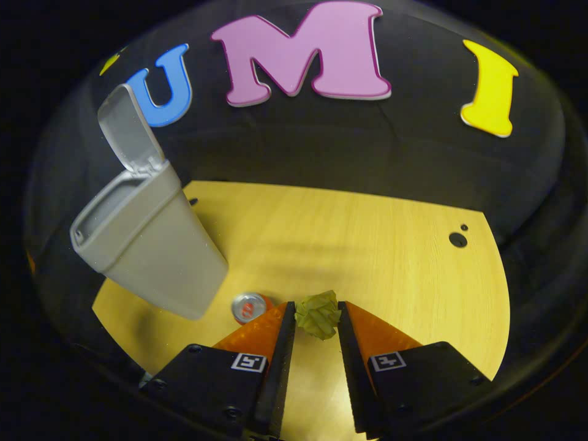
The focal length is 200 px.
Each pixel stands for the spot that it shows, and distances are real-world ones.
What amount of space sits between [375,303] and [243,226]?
0.385m

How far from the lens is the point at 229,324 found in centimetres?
31.3

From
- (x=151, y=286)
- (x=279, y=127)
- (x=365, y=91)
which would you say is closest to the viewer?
(x=151, y=286)

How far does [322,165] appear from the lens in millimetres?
490

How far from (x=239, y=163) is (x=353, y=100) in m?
0.396

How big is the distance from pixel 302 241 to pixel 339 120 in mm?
318

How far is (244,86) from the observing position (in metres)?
0.318

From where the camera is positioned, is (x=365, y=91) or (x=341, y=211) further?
(x=341, y=211)

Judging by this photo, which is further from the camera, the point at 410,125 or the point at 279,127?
the point at 279,127

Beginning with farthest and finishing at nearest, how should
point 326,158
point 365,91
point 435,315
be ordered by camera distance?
point 326,158, point 365,91, point 435,315

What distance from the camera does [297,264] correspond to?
0.399 metres

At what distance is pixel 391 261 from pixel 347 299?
0.440 ft

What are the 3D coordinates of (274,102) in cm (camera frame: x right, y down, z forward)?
(-4.8, -29.2, 35.2)

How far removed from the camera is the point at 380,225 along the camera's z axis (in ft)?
1.456

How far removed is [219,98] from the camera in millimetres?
360

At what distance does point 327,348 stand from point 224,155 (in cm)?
61.6

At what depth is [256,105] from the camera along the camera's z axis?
36.5 cm

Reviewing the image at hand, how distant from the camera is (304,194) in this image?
57.8 cm

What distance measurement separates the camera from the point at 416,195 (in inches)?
18.29

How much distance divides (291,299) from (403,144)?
0.442 meters

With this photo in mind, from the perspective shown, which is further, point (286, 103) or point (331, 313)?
point (286, 103)

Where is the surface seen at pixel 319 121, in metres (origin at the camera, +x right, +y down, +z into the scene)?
(0.051, -0.246, 0.373)

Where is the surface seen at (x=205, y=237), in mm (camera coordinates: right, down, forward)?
(-165, 34, 334)
